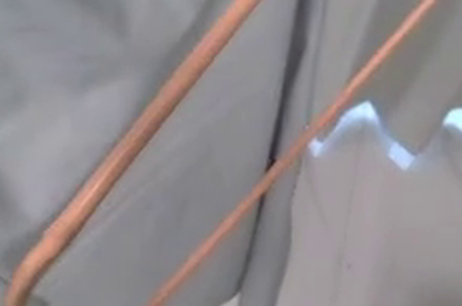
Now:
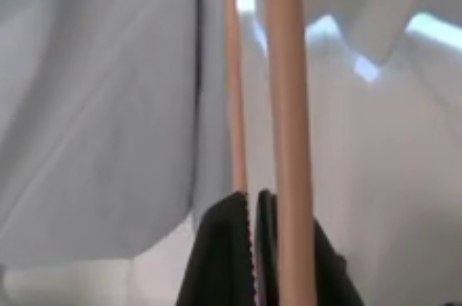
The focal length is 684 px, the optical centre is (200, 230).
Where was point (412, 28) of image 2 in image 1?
[449, 121]
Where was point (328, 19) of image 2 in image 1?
[367, 106]
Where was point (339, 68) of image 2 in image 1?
[374, 153]
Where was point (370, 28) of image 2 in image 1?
[408, 117]
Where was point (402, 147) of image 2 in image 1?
[430, 234]
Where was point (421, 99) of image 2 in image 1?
[452, 190]
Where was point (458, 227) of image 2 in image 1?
out of view
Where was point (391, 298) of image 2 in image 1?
out of view
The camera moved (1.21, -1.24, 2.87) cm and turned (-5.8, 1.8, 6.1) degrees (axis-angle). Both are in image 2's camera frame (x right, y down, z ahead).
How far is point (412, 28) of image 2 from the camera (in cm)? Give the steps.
Match in image 1: (449, 121)
Lens distortion: small
With the camera's turn undone = (449, 121) rotated by (5.8, -1.8, -6.1) degrees = (414, 25)
Parallax in y = 25 - 28 = -3 px, too small to triangulate
Estimated depth ≈ 126.5 cm
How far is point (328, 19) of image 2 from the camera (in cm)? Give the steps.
Match in image 1: (367, 106)
Lens distortion: small
With the camera's turn undone = (367, 106) rotated by (5.8, -1.8, -6.1) degrees = (330, 18)
Parallax in x = 330 - 328 = 2 px, too small to triangulate
Estimated depth ≈ 125.8 cm
